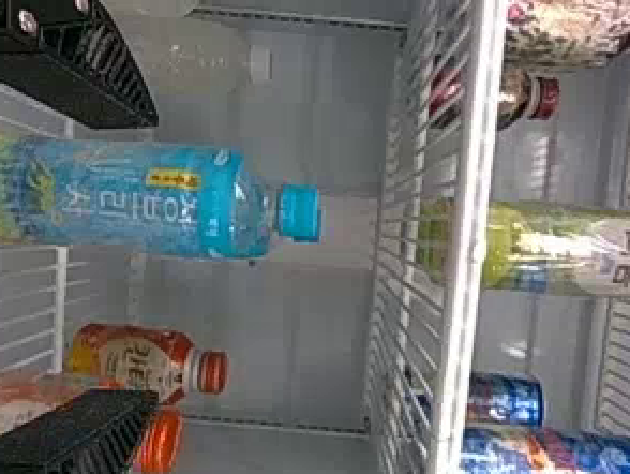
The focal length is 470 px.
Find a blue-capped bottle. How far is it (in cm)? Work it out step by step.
Pixel: (155, 198)
Opposite edges: (127, 246), (134, 143)
Size in the image = √((134 − 127)² + (246 − 143)²) = 103 px
True size ≈ 5.8 cm
Depth = focal length × true size / size in the image = 470 × 5.8 / 103 = 26.5 cm
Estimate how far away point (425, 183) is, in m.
0.563
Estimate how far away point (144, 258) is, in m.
0.553
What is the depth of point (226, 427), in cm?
53.5
